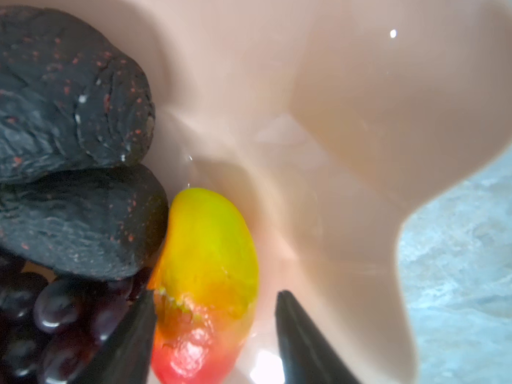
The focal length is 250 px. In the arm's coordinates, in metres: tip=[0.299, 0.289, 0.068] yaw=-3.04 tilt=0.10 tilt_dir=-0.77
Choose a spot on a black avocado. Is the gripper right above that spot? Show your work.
Black avocado: at (15, 98)
Going straight down, the gripper lands at: (221, 304)
Error right in the image ≈ -0.052 m
Error up in the image ≈ 0.073 m
Image right, in the arm's axes = (cos(yaw), sin(yaw)) = (cos(-3.04), sin(-3.04)) = (-0.995, -0.101)
Image up, in the arm's axes = (-sin(yaw), cos(yaw)) = (0.101, -0.995)
Move = error right × image right + error up × image up = -0.052 × (-0.995, -0.101) + 0.073 × (0.101, -0.995) = (0.059, -0.067) m
Goal = tip + move = (0.299, 0.289) + (0.059, -0.067) = (0.358, 0.222) m
Length of the move = √(0.059² + (-0.067)²) = 0.089 m
Lined up (within 0.02 m)? 0.089 ≥ 0.02, so no
